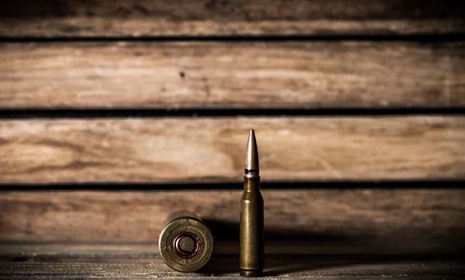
point-to-point distance the standing ammunition round at (252, 216)–the pointed bullet at (252, 153): 2.5 centimeters
the pointed bullet at (252, 153) camera depth: 26.8 centimeters
closer to camera (pixel (109, 219) vs the standing ammunition round at (252, 216)): the standing ammunition round at (252, 216)
estimated depth of pixel (210, 111): 31.5 centimeters
pixel (295, 21) camera range: 31.5 centimeters
depth to pixel (152, 129): 31.3 centimeters
Distance (pixel (295, 21), pixel (210, 111)): 5.7 centimeters
